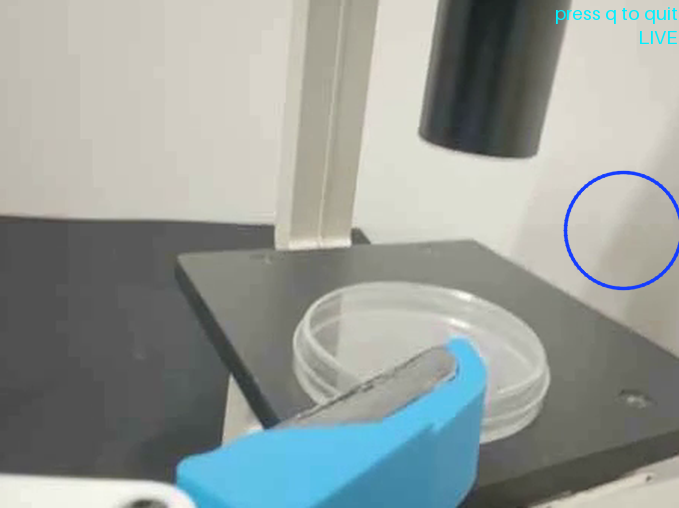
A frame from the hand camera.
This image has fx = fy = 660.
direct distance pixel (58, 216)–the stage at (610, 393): 82.5 cm.
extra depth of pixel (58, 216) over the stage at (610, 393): 66.5 cm.
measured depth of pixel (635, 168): 42.1 cm.
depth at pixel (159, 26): 83.9 cm.
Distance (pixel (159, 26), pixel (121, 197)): 22.6 cm.
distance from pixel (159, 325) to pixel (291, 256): 37.3 cm.
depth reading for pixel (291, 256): 35.8 cm.
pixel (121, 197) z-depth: 90.8 cm.
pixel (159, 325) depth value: 68.8 cm.
